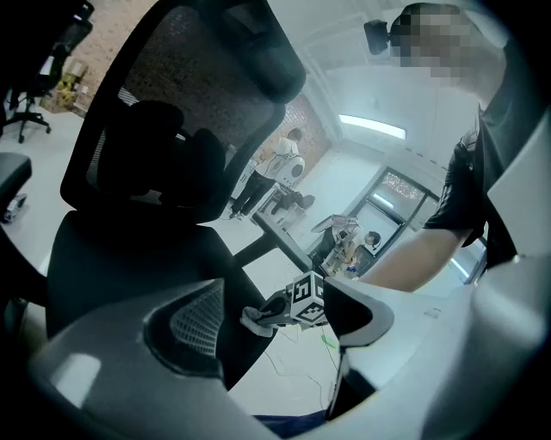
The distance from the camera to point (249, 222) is 7.3 feet.
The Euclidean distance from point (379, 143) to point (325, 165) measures 4.2 feet.
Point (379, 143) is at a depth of 6.6 feet.
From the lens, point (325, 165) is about 9.3 feet away.
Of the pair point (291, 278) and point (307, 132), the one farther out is point (307, 132).
